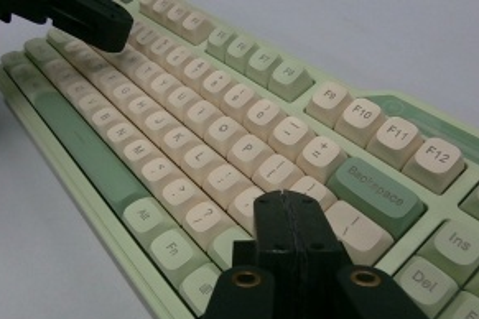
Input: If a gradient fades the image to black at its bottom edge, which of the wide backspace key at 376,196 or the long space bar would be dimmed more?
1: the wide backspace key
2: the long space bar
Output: 1
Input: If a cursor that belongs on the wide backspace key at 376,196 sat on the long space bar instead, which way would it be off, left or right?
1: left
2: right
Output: 1
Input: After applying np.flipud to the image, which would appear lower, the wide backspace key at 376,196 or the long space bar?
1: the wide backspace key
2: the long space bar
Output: 2
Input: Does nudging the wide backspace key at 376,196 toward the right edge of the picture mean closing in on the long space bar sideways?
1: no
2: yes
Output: 1
